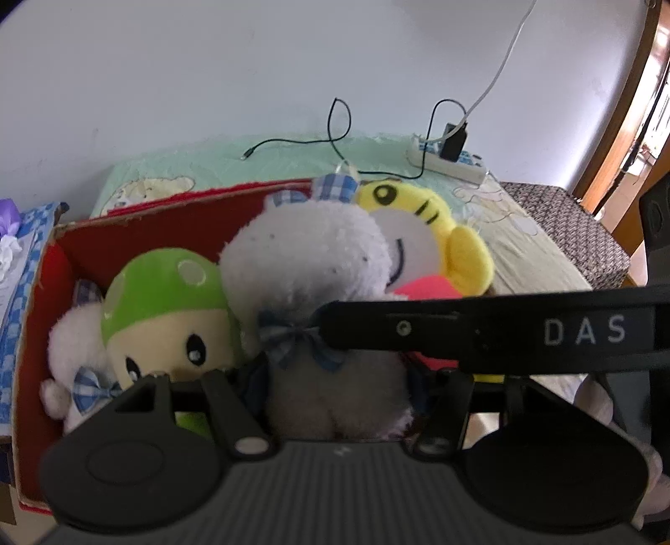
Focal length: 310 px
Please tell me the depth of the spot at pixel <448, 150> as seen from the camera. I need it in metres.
0.532m.
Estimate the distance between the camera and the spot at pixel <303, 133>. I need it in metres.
0.581m.
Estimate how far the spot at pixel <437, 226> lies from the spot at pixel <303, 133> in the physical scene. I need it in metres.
0.499m.
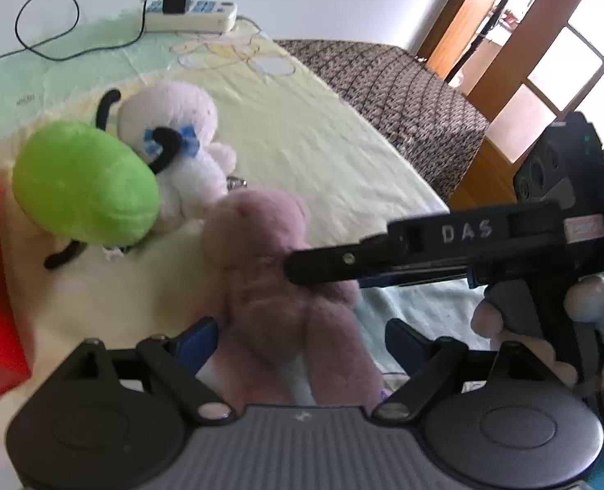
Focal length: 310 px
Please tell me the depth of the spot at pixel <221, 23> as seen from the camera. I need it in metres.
0.368m.
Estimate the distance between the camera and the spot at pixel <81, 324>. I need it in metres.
0.154m.
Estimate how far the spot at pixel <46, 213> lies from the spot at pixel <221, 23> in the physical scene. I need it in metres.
0.401m.
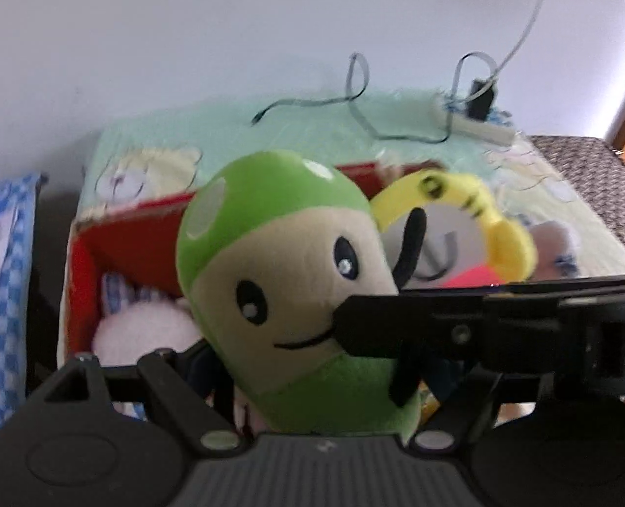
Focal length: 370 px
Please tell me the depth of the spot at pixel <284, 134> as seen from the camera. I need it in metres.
0.524m.
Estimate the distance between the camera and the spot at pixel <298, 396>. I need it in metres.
0.103m.
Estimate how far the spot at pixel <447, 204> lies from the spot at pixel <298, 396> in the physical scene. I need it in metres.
0.167m.
